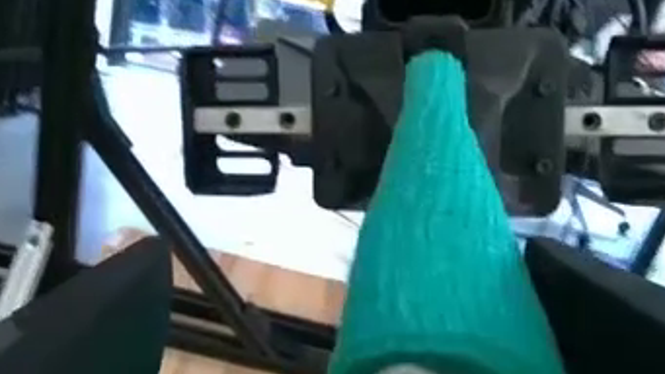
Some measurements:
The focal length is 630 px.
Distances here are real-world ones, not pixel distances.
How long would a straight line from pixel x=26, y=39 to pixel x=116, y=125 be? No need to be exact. Approximately 92 in
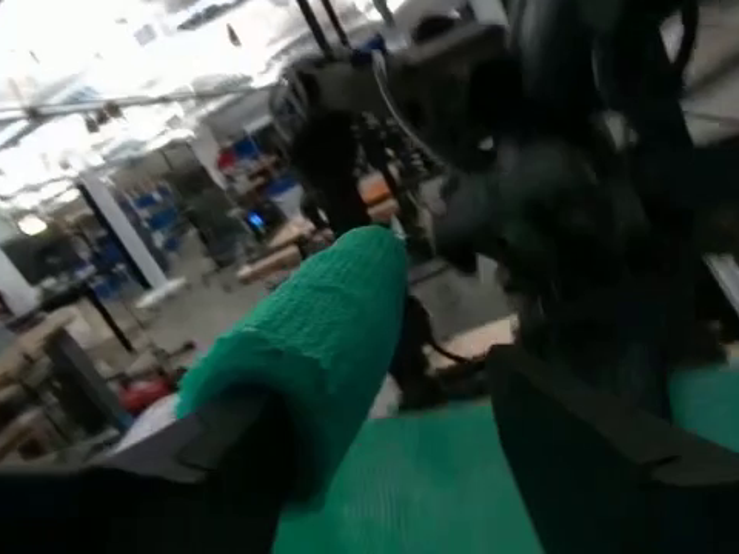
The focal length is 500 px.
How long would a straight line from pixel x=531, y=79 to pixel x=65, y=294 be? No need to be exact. Approximately 164 in
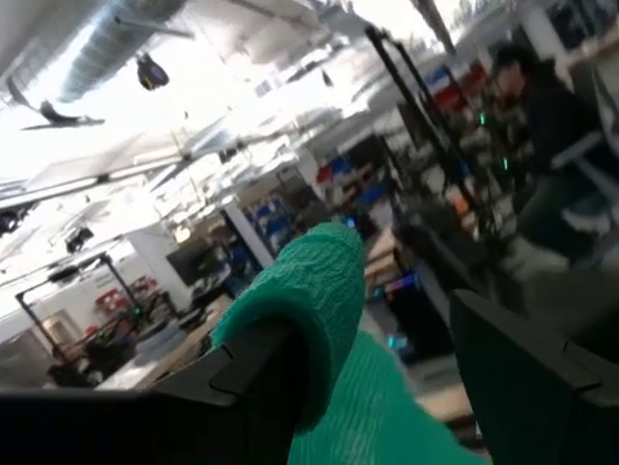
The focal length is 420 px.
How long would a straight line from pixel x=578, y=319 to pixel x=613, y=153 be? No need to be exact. Approximately 86 in
